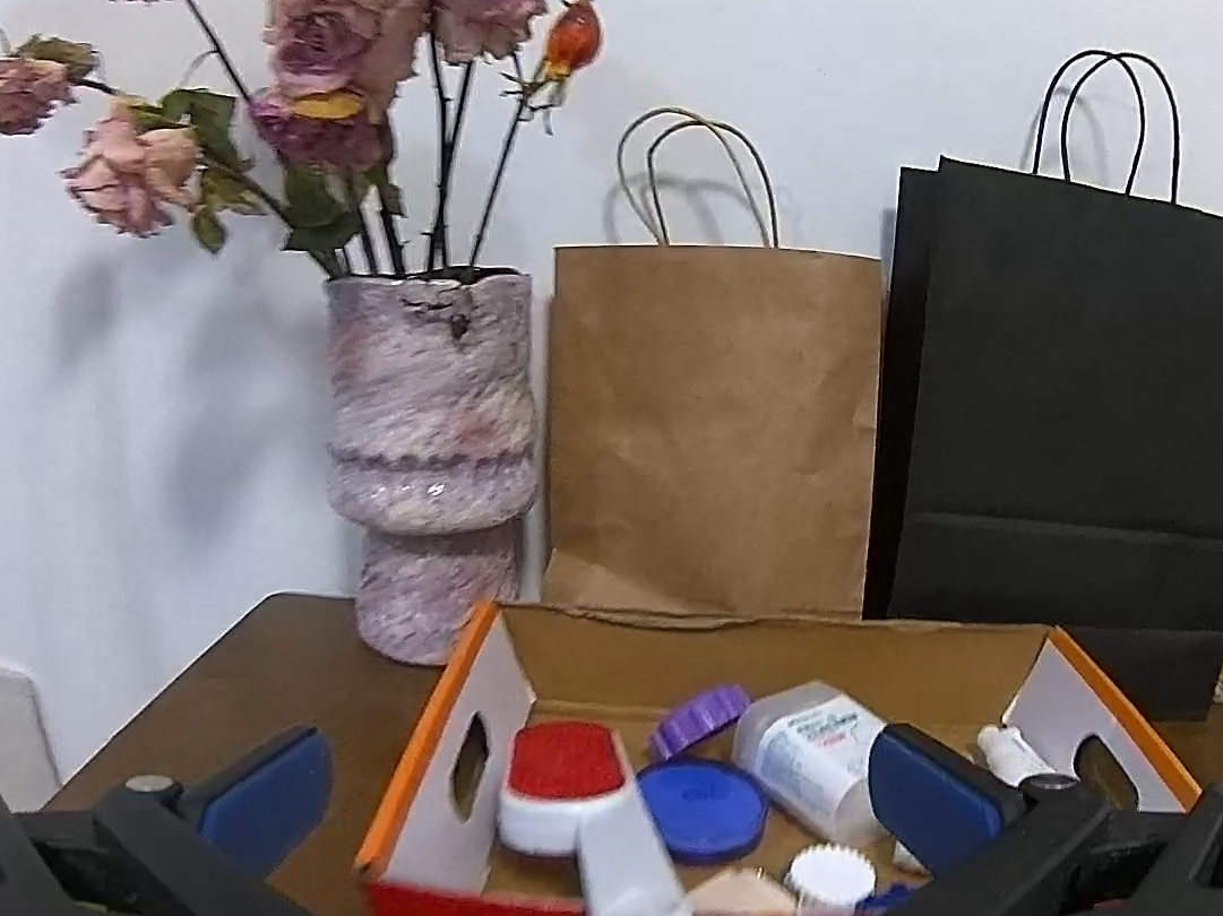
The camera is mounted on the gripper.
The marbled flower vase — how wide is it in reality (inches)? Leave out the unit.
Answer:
4.8
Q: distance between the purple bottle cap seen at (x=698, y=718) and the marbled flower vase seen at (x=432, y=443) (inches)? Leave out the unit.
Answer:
8.1
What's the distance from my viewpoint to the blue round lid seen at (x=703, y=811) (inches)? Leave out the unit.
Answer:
14.6
